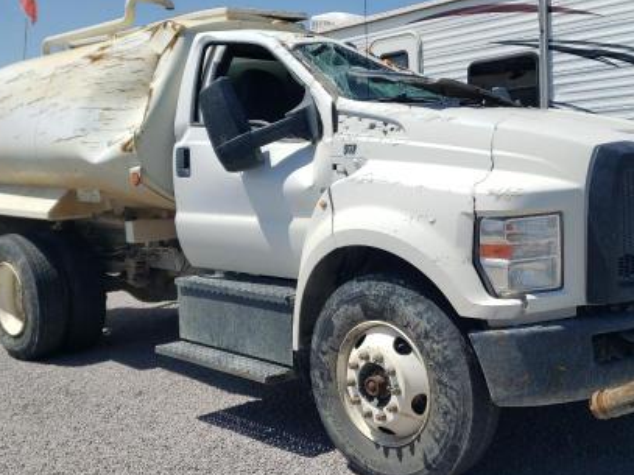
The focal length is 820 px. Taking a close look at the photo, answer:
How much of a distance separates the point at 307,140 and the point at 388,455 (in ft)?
5.72

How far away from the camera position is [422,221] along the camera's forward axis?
3634mm

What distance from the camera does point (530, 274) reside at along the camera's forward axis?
134 inches

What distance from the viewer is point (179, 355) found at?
5.10 metres

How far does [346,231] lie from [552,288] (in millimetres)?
1040

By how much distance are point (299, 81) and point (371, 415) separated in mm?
1932

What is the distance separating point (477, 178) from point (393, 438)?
1298 mm

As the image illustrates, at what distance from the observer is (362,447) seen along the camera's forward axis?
3971 millimetres

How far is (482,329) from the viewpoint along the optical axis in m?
3.54

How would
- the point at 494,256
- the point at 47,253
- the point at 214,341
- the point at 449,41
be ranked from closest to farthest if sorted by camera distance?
the point at 494,256 < the point at 214,341 < the point at 47,253 < the point at 449,41

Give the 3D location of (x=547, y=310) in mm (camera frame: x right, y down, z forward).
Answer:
(973, 309, 3396)

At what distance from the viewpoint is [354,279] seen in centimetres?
403

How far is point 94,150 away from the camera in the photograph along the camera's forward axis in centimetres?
581

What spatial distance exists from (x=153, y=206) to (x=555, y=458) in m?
3.31

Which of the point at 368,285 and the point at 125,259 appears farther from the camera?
the point at 125,259

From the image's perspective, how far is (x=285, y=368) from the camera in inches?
179

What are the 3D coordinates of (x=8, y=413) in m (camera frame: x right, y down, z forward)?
(-1.98, 1.14, 5.40)

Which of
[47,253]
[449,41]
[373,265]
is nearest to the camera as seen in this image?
[373,265]

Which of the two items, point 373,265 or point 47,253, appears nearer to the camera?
point 373,265

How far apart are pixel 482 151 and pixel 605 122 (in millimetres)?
940

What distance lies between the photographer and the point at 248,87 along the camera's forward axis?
5293 mm

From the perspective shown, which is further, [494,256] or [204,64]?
[204,64]

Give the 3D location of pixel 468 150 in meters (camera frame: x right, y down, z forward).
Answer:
(0.69, -0.40, 3.75)
